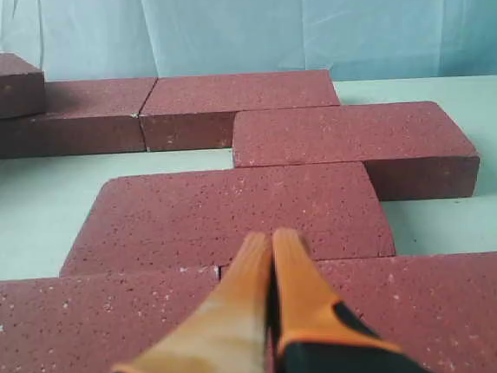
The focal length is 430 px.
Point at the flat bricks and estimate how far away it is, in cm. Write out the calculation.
Position in the image: (235, 211)
Opposite edges: (83, 226), (382, 208)
Span in pixels = sqrt((382 - 83)^2 + (226 - 208)^2) = 300 px
Real span ≈ 23.6 cm
Distance from the camera = focal length * real span / span in pixels = 430 * 23.6 / 300 = 33.8 cm
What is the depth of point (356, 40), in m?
0.685
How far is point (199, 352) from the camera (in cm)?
6.3
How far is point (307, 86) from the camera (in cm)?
55.3
